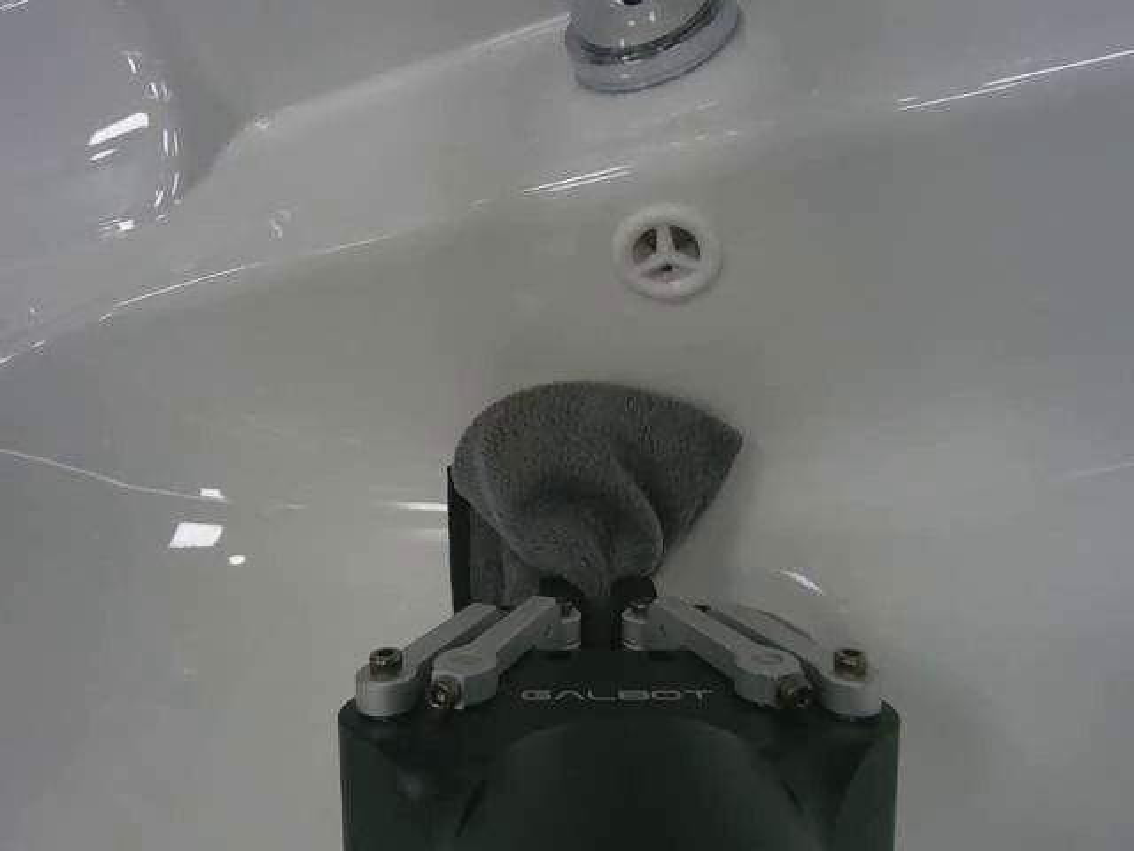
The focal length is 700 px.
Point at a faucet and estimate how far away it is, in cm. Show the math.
Position in the image: (628, 45)
Edges: (567, 46), (722, 46)
Size in the image = 722 - 567 = 155 px
True size ≈ 4.6 cm
Distance = focal length × true size / size in the image = 700 × 4.6 / 155 = 20.8 cm
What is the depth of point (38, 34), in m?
0.266
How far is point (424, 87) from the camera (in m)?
0.248
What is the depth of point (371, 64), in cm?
25.3
